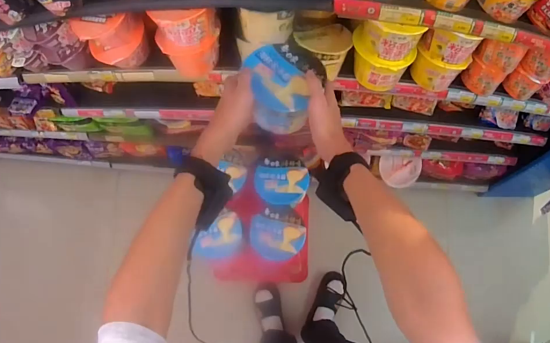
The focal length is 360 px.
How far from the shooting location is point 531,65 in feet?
2.29

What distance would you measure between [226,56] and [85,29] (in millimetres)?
356

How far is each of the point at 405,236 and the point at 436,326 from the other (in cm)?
9.4

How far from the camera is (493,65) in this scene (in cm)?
70.3

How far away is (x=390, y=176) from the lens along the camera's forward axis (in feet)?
4.51

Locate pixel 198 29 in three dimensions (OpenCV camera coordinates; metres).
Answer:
(-0.149, -0.282, 0.652)

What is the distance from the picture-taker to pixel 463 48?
0.64 metres

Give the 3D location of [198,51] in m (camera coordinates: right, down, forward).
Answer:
(-0.164, -0.260, 0.729)

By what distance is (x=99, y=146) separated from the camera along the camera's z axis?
143.5 cm

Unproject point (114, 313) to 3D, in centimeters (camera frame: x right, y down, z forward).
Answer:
(-14.0, 12.7, 27.3)

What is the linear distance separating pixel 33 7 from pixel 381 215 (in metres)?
0.80

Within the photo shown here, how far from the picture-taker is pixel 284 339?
126.9cm

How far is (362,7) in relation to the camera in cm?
58.9

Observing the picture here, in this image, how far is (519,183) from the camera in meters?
1.47

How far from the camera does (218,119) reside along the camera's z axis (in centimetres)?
44.9
